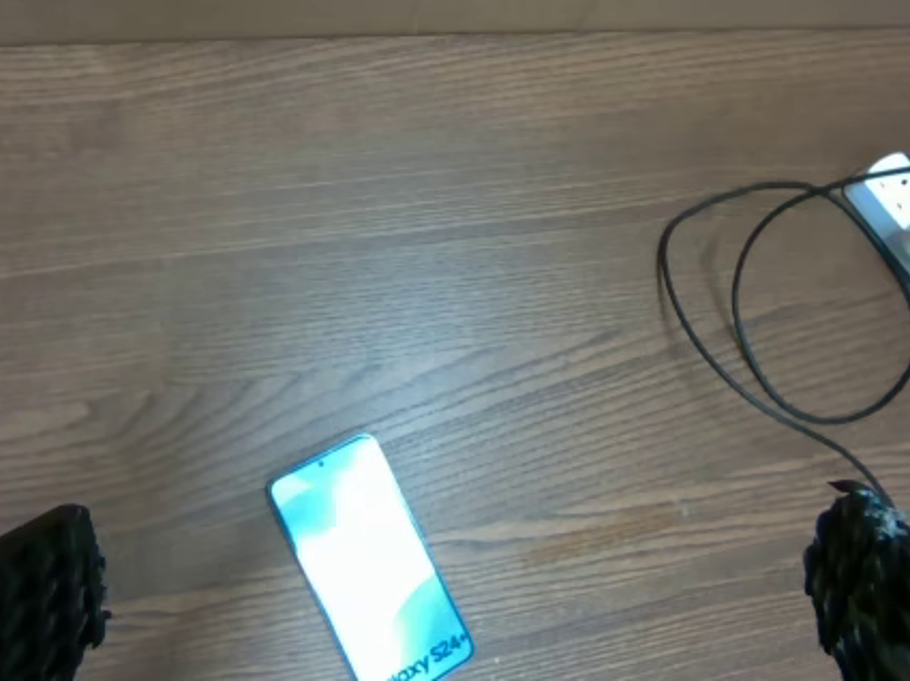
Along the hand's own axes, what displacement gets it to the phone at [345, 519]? Left by 5.8 cm, down by 25.2 cm, forward by 26.7 cm.
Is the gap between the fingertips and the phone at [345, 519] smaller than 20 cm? No.
